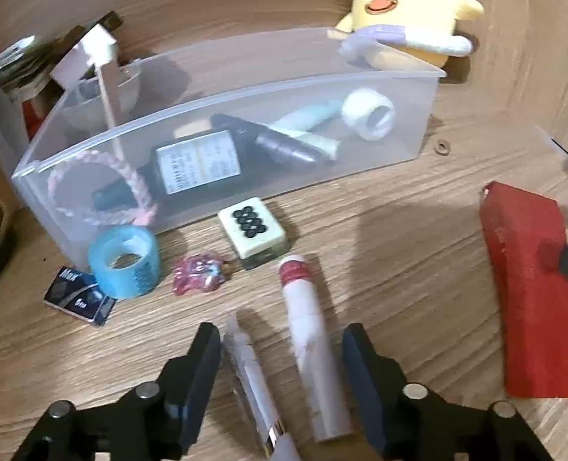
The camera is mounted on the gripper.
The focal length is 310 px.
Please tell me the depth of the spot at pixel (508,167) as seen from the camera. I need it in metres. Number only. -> 0.219
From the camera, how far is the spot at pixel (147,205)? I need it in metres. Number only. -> 0.160
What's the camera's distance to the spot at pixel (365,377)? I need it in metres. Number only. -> 0.085
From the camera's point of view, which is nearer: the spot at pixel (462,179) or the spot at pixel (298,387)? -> spot at pixel (298,387)
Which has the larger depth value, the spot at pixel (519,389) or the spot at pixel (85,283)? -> spot at pixel (85,283)
